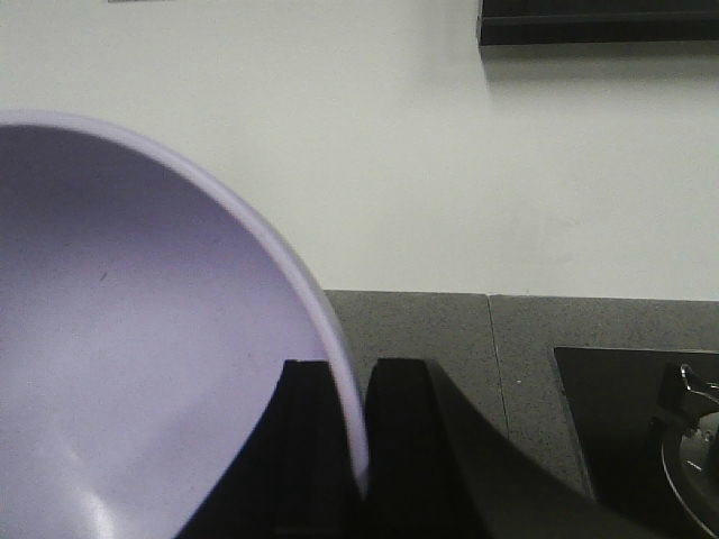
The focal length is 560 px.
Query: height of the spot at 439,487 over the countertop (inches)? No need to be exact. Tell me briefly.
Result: Its height is 13 inches.
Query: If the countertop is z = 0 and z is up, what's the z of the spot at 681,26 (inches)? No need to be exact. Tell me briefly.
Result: Its height is 12 inches.
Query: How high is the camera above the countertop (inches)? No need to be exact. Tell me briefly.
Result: The camera is at 16 inches.
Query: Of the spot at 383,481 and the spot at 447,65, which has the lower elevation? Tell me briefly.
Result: The spot at 447,65 is lower.
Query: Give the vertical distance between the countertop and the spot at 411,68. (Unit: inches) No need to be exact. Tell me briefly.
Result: It's 11 inches up.
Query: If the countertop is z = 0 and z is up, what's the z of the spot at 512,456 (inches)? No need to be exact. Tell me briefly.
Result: Its height is 13 inches.
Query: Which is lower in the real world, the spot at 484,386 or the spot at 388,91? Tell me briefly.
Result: It's the spot at 484,386.
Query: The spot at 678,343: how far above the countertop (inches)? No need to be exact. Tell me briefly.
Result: It's 0 inches up.
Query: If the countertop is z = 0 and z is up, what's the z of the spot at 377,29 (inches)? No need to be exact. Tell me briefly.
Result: Its height is 12 inches.
